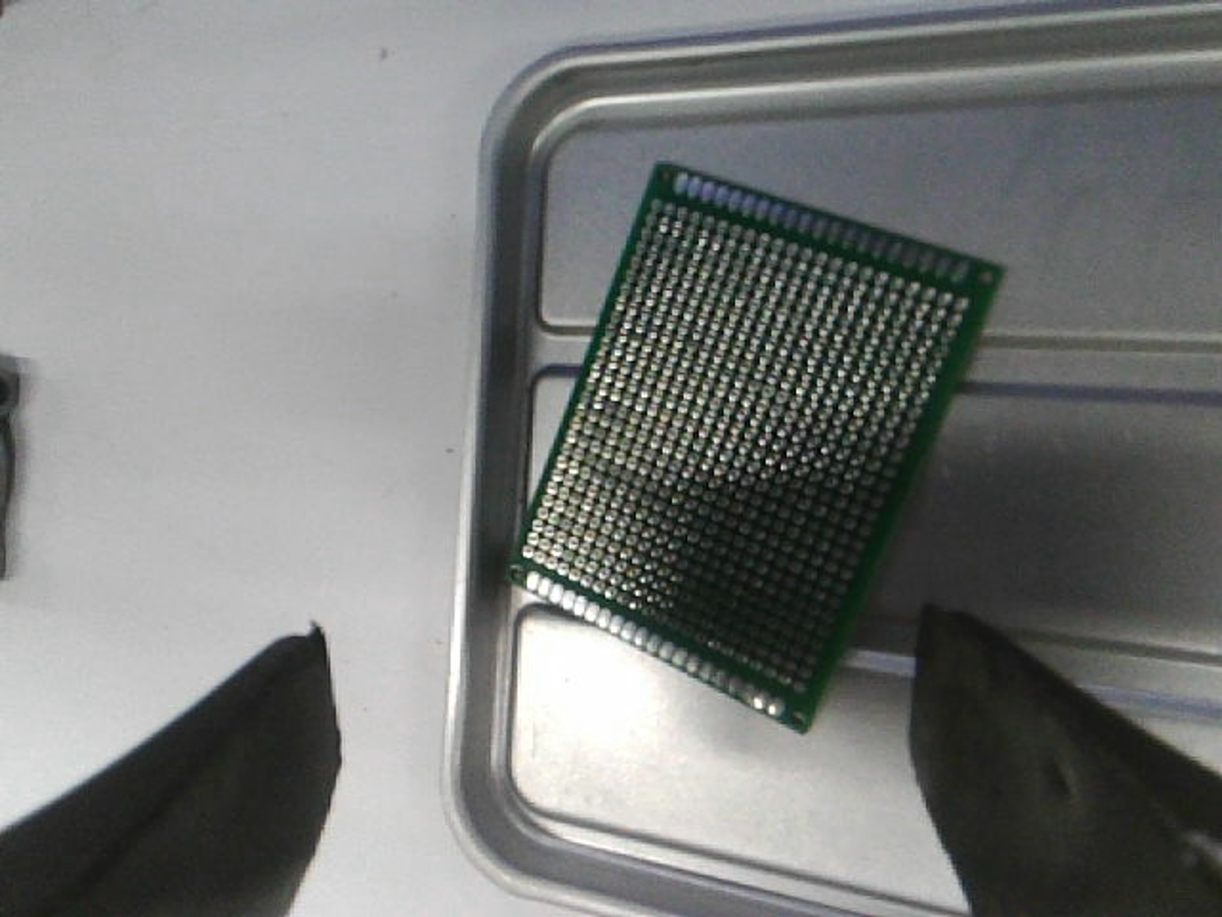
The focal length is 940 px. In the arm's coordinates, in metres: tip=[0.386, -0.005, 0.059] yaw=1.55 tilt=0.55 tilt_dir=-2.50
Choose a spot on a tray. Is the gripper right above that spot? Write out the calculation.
Tray: pixel (1051, 142)
Spot straight below the gripper: (725, 638)
Gap right in the picture ≈ 0.053 m
Gap up in the picture ≈ 0.077 m
Picture right, in the arm's axes = (cos(yaw), sin(yaw)) = (cos(1.55), sin(1.55)) = (0.021, 1.000)
Picture up, in the arm's axes = (-sin(yaw), cos(yaw)) = (-1.000, 0.021)
Move = gap right · picture right + gap up · picture up = 0.053 · (0.021, 1.000) + 0.077 · (-1.000, 0.021) = (-0.076, 0.055) m
Target = tip + move = (0.386, -0.005) + (-0.076, 0.055) = (0.310, 0.050) m
Length of the move = √((-0.076)² + 0.055²) = 0.094 m
Lined up (within 0.02 m)? 0.094 ≥ 0.02, so no
